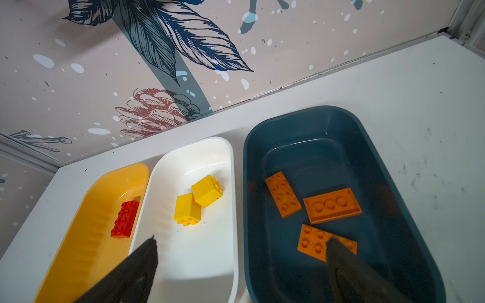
TCP line-up move for the teal tray at column 365, row 138:
right 15.2 centimeters / up 0.6 centimeters
